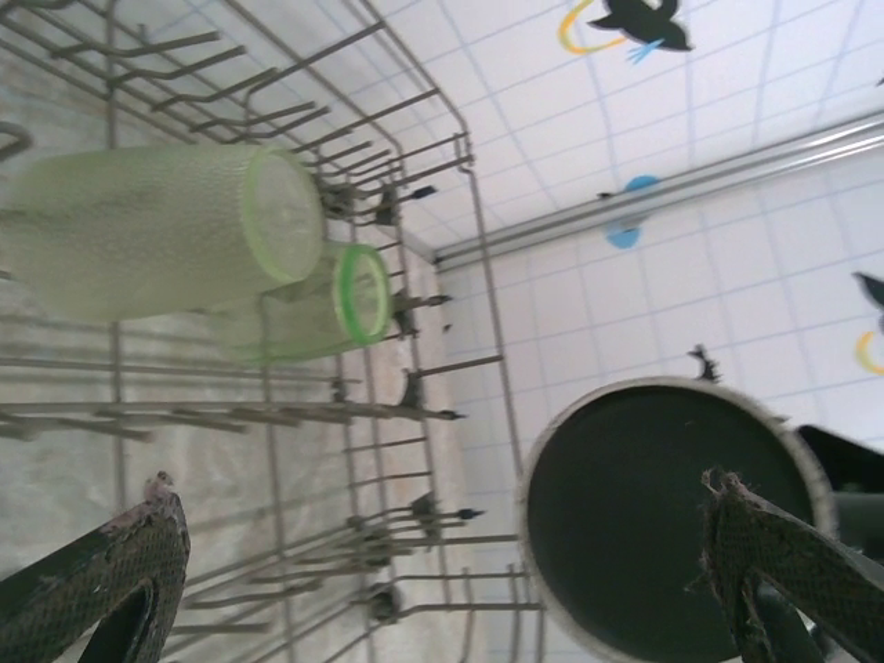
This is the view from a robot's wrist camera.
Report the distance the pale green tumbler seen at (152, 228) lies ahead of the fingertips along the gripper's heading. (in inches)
5.3
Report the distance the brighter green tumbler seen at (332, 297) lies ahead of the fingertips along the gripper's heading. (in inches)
8.3
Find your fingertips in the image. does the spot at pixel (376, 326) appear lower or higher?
higher
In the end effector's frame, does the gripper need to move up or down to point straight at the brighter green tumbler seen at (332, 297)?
down
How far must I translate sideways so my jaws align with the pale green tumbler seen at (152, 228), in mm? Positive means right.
-115
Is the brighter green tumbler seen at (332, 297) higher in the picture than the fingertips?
yes
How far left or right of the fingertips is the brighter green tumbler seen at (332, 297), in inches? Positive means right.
-2.5
